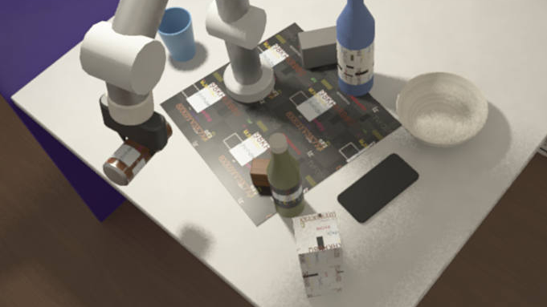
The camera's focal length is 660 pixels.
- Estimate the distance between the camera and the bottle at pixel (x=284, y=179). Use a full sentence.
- Along the camera's viewing axis, the bottle at pixel (x=284, y=179) is 1.15 meters out.
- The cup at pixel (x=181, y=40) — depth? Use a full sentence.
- In camera coordinates, the cup at pixel (x=181, y=40) has a depth of 1.44 meters.
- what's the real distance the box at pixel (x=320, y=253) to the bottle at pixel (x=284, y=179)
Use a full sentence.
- The estimated distance from the bottle at pixel (x=284, y=179) to the box at pixel (x=320, y=253) is 0.17 meters.
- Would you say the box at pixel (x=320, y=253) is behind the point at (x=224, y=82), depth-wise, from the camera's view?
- No
